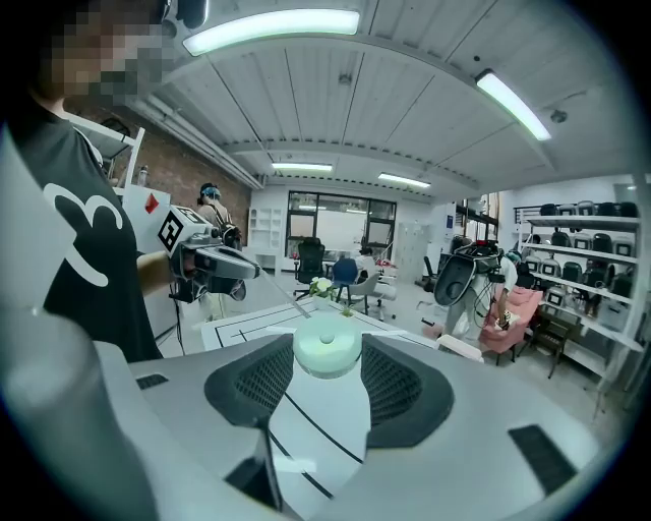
### Find the distance between the case at (327, 356) and the camera. Round it.
around 10 centimetres

### Looking at this photo, what's the depth of the point at (283, 230)? Round it.
around 435 centimetres

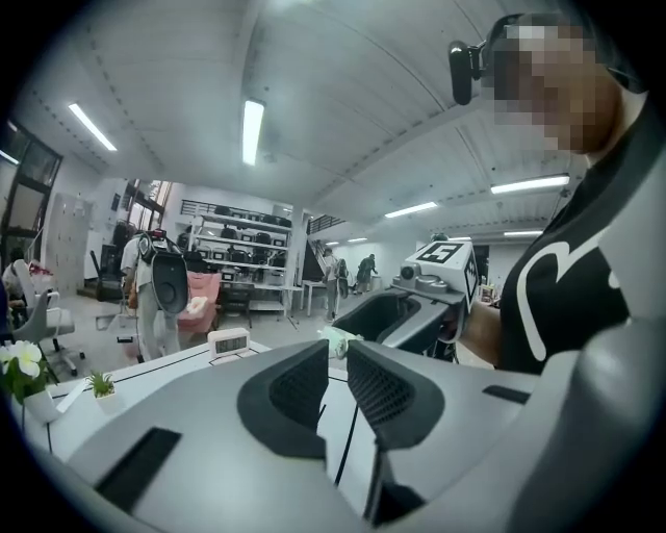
### Find the distance between the small digital clock at (230, 340) and the camera. Round it.
around 43 centimetres

### Looking at this photo, what's the depth of the tape measure at (340, 340)? Round it.
around 12 centimetres

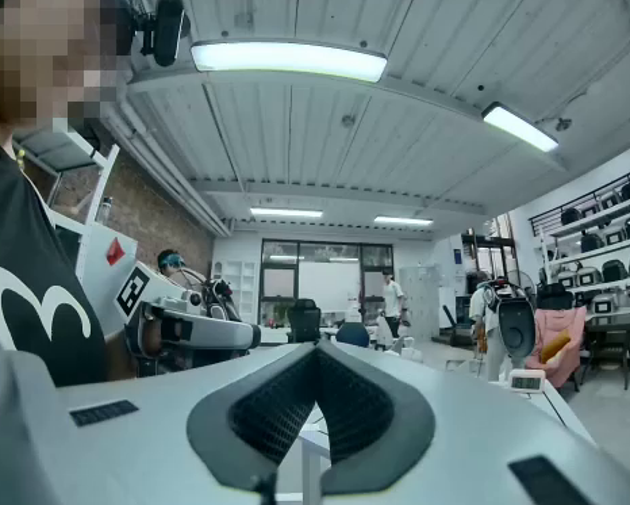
### Find the distance between the point at (362, 332) and the camera. Round it.
around 258 centimetres

### Looking at this photo, what's the depth of the point at (467, 145)? Round it.
around 201 centimetres

